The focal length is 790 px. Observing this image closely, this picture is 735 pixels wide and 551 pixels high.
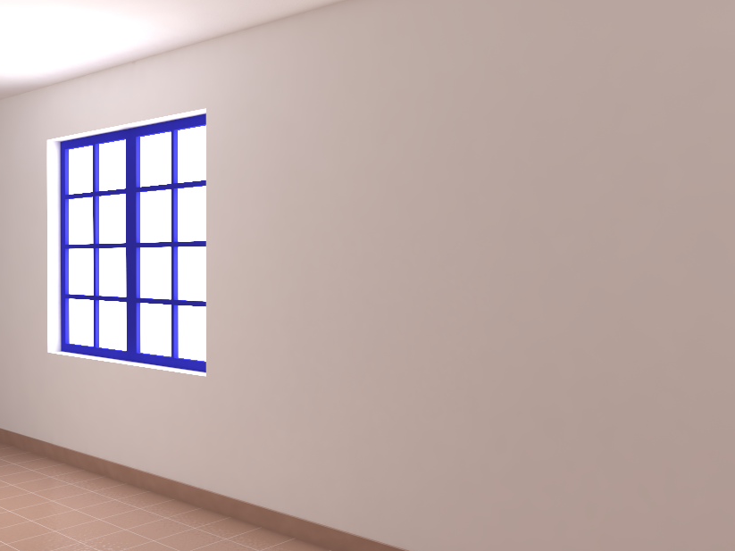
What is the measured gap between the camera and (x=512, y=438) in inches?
119

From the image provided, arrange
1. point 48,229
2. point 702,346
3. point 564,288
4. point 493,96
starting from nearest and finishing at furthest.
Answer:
point 702,346
point 564,288
point 493,96
point 48,229

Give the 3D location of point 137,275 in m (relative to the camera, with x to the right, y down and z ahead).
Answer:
(-1.41, 0.00, 4.85)

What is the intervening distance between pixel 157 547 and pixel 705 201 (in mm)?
2781

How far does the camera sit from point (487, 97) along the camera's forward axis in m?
3.08

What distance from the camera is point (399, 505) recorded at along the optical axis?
11.1 ft

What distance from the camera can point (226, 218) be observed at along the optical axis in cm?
413

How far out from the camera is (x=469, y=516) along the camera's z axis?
3153 mm

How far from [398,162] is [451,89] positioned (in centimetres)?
38

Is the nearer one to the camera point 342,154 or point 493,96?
point 493,96

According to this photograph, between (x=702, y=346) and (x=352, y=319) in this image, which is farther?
(x=352, y=319)

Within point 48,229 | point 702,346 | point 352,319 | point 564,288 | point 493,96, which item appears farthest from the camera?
point 48,229

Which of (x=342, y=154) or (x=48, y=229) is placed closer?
(x=342, y=154)

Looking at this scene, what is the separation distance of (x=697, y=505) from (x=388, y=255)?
1541 mm

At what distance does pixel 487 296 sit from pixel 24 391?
389 cm

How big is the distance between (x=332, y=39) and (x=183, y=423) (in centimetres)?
222

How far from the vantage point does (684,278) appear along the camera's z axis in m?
2.59

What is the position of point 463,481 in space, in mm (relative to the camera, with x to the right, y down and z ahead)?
(387, 828, 3170)

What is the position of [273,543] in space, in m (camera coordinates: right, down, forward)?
(-0.44, 1.26, 3.72)

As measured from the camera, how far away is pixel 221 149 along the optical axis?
163 inches

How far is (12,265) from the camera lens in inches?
224

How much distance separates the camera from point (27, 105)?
18.1ft

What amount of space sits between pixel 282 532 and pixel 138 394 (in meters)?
1.36
